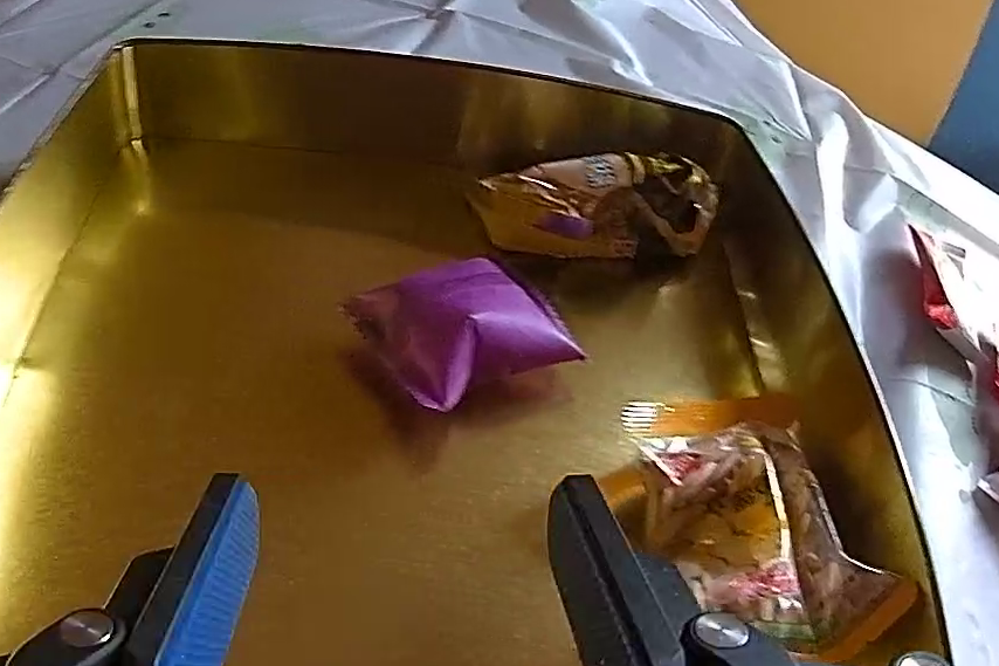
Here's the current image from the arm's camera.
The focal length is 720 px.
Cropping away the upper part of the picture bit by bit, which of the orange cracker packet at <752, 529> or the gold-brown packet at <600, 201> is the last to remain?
the orange cracker packet
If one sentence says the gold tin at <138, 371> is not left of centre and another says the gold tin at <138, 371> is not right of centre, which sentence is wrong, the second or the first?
the first
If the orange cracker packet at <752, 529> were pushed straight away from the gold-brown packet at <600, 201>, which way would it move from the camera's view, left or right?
right
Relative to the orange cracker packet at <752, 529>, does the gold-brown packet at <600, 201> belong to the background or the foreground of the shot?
the background
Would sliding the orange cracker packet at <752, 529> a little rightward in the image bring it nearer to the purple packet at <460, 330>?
no
